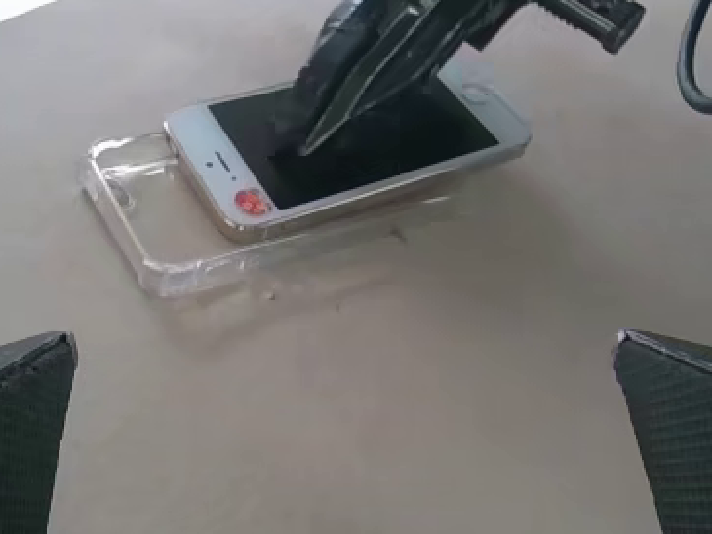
Q: In this picture, how far from the camera is the surface at (455, 285) (cm)? Number only.
A: 23.4
Q: Depth estimate for the surface at (689, 527), please. Use cm. Number only.
A: 8.7
Q: Is the surface at (209, 129) set back farther from the camera than the surface at (18, 260)?
A: Yes.
Q: nearer the camera? the surface at (190, 379) or the surface at (0, 84)
A: surface at (190, 379)
Q: Quick one: depth of the surface at (640, 392) (cm)? Number only.
A: 9.8
